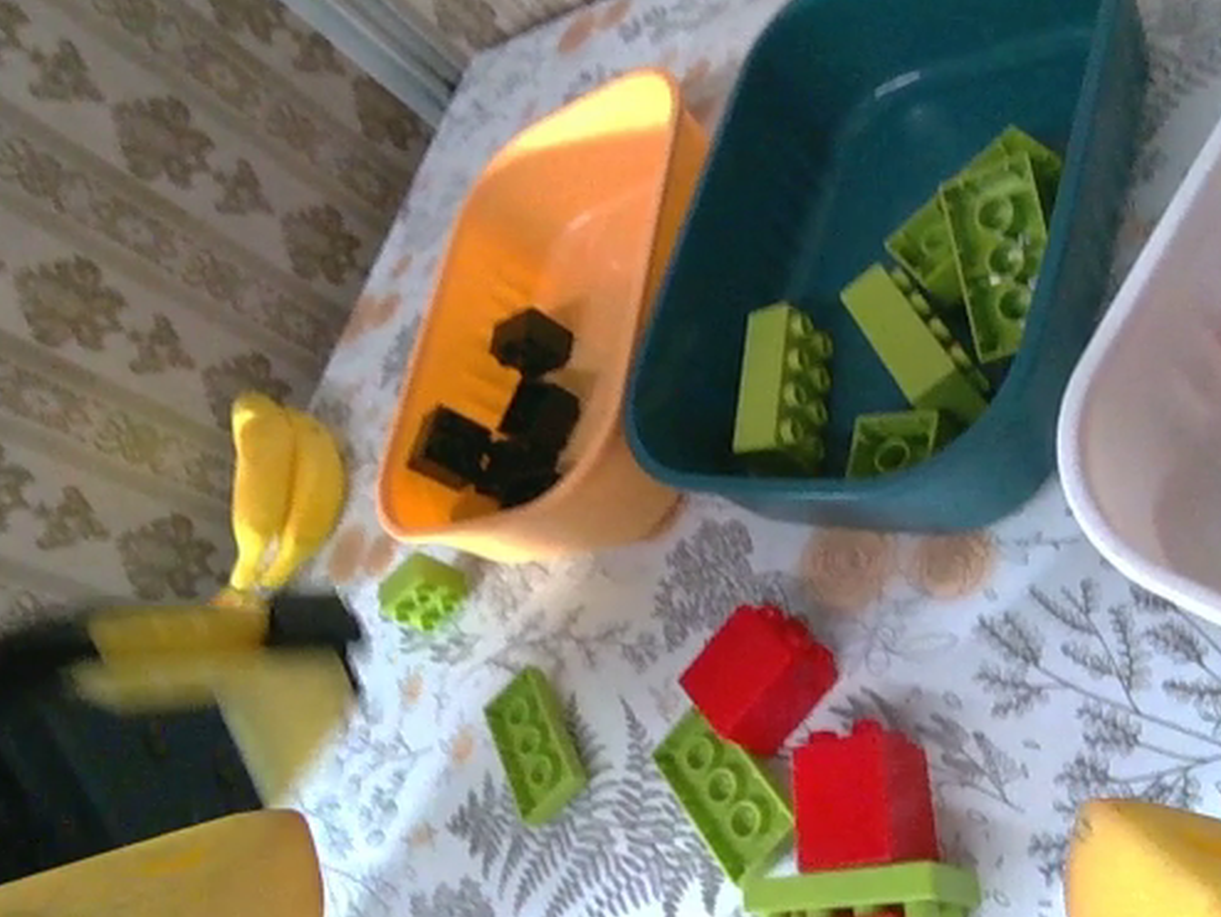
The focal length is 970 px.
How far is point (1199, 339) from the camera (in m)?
0.276
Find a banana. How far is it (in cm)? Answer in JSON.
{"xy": [320, 468], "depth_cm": 61.9}
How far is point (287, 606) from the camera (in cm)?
28.4
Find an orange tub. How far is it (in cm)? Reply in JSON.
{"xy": [567, 226], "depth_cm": 56.5}
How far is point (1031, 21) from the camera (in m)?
0.388
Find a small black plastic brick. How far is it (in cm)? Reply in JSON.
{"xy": [530, 344], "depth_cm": 50.6}
